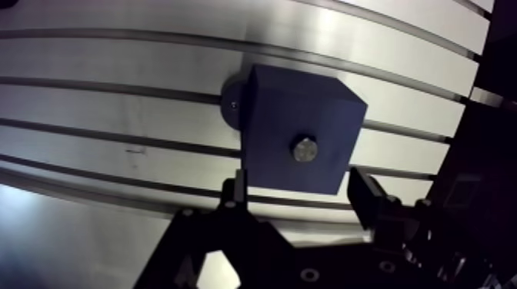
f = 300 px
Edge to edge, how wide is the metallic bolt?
I'd say 0.7 inches.

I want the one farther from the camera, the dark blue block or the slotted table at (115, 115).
the slotted table

